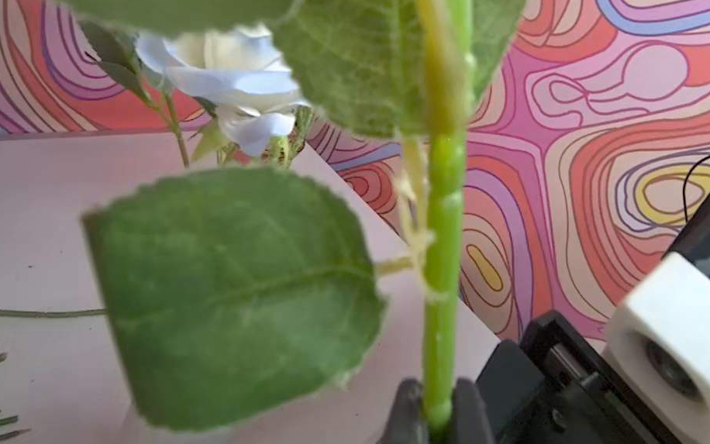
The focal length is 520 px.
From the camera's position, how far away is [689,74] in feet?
2.256

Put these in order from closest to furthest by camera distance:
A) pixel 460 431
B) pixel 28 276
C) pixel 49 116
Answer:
pixel 460 431 < pixel 28 276 < pixel 49 116

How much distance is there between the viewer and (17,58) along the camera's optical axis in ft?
2.471

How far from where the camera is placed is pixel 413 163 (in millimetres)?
83

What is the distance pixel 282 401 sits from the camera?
0.090 meters

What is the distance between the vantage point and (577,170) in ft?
2.701

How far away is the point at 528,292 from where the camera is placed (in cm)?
92.3

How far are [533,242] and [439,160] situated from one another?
881mm

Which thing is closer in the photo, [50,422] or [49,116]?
[50,422]

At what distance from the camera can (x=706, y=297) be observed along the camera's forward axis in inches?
4.99

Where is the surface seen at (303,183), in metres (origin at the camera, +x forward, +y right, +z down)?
(0.092, -0.008, -0.007)

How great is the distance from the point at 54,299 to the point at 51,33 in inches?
14.00

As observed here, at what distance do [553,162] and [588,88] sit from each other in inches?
5.14

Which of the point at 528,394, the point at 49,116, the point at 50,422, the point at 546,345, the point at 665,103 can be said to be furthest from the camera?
the point at 49,116

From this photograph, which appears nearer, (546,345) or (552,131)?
(546,345)

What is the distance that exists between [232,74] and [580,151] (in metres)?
0.770

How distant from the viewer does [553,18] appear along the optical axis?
798 millimetres

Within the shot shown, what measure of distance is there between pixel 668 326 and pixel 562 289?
806 mm

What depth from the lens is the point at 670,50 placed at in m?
0.696

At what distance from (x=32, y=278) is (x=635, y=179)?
0.803m

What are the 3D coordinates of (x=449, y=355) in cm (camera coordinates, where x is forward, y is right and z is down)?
(8.7, 1.6, 1.9)

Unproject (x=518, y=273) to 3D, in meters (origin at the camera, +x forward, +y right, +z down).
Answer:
(0.929, 0.299, 0.083)

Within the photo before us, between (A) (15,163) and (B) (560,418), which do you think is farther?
(A) (15,163)
